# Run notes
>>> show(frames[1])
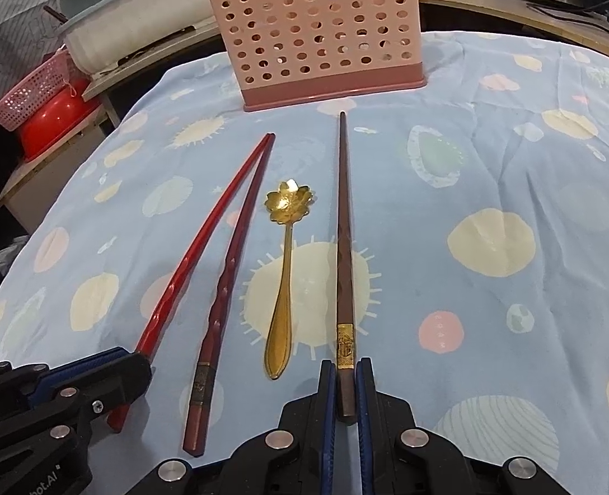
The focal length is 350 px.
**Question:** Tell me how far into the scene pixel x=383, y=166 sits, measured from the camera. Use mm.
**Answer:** around 214 millimeters

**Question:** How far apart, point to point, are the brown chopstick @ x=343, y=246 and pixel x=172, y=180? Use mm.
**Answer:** around 174 millimeters

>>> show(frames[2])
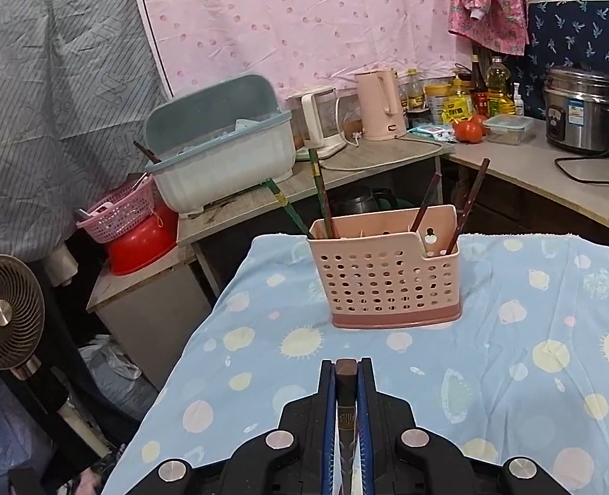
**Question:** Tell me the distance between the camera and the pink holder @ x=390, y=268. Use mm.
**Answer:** around 413 millimeters

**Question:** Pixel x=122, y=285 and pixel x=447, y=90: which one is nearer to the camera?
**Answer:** pixel x=122, y=285

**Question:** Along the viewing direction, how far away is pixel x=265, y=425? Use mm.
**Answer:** around 378 millimeters

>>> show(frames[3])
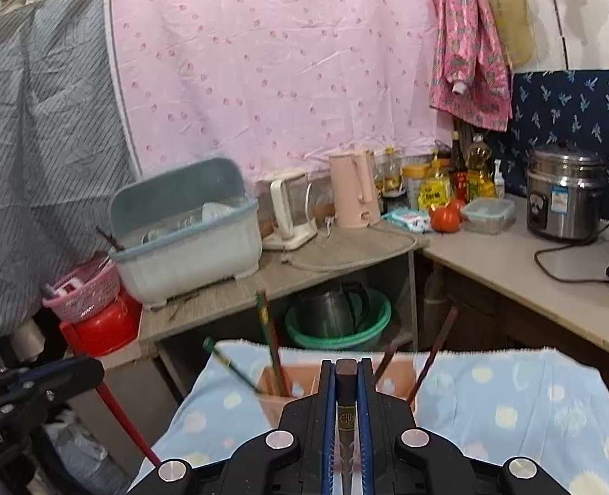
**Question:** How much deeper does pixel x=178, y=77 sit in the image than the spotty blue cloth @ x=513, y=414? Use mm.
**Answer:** around 540 millimeters

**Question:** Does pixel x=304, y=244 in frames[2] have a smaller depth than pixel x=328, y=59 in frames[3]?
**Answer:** yes

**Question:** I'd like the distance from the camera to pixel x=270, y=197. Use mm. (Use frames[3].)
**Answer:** around 1057 millimeters

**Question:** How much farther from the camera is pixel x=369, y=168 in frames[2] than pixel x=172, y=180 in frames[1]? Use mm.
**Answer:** 611 millimeters

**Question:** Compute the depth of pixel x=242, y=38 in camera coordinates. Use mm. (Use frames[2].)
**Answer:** around 952 millimeters

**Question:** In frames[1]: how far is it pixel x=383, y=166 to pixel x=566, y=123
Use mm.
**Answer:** around 165 millimeters

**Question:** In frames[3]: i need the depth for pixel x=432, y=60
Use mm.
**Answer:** around 1171 millimeters

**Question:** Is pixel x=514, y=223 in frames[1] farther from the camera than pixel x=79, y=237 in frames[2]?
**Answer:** no

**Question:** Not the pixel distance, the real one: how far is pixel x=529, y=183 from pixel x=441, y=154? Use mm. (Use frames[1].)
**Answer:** around 61 millimeters

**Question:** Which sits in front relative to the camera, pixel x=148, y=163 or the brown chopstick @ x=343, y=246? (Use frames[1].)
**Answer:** the brown chopstick @ x=343, y=246

